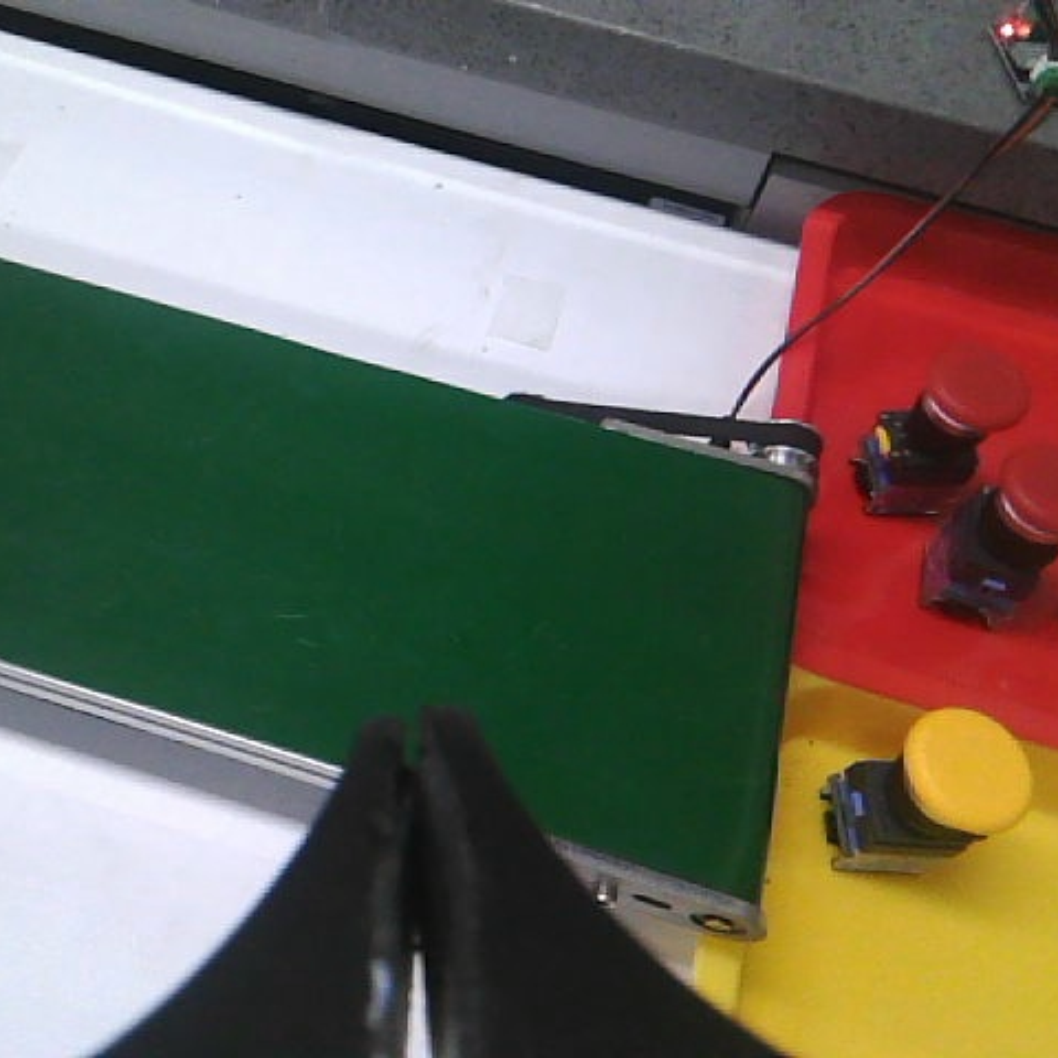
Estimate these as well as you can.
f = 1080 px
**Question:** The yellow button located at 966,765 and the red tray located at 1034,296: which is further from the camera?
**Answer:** the red tray

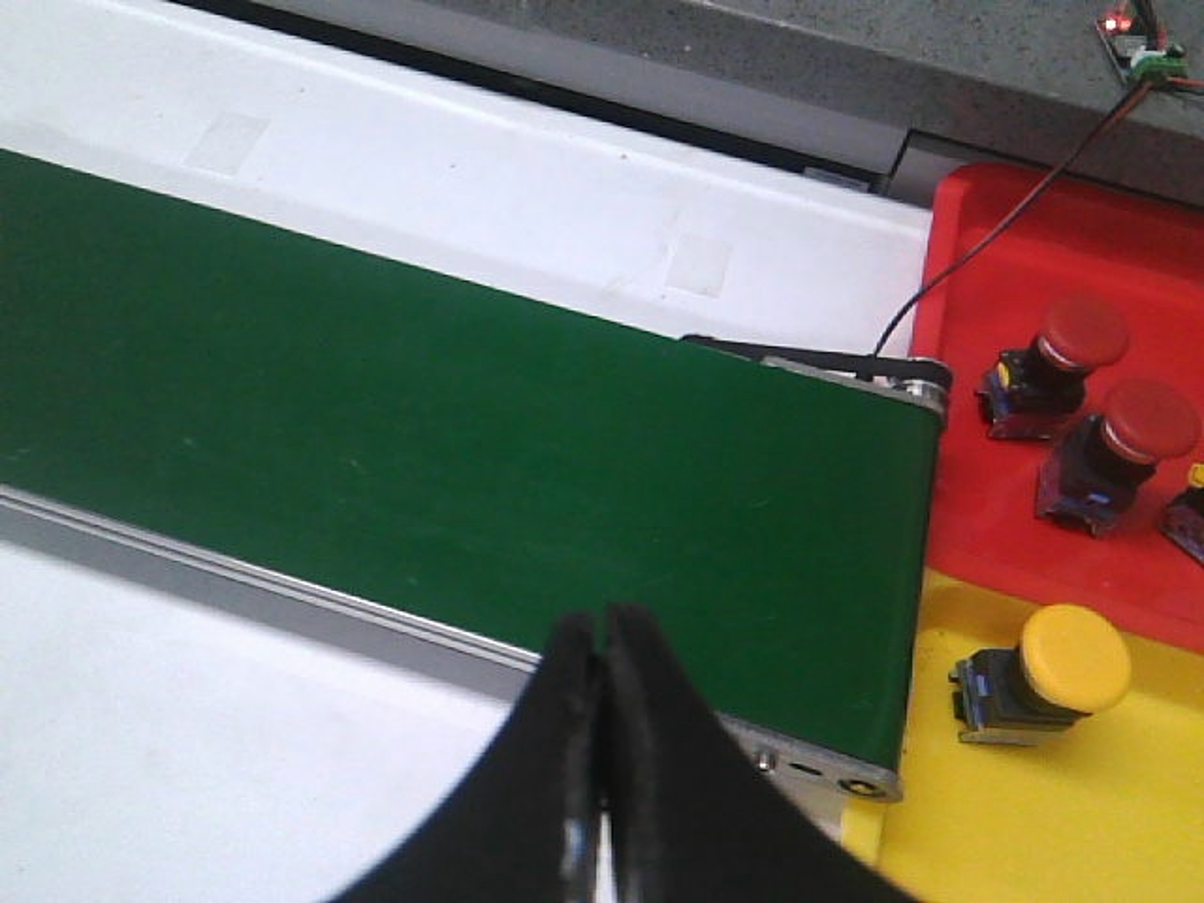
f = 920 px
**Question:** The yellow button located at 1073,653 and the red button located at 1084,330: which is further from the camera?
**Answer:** the red button

